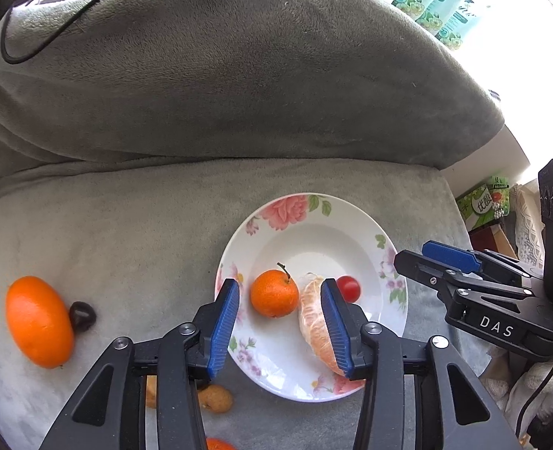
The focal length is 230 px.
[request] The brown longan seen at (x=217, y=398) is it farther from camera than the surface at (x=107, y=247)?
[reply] no
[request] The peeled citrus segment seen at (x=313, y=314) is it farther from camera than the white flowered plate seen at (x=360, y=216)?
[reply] no
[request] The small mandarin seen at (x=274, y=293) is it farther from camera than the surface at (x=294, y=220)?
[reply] no
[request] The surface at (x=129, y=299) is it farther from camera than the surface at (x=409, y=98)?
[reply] no
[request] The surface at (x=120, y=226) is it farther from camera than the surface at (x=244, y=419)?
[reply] yes
